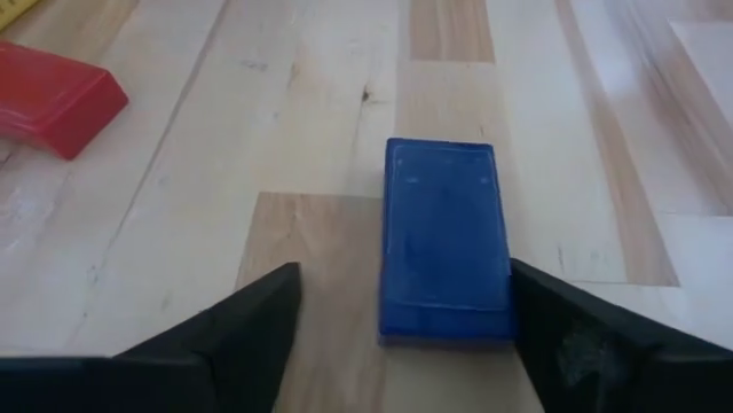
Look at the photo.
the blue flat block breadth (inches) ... 1.2
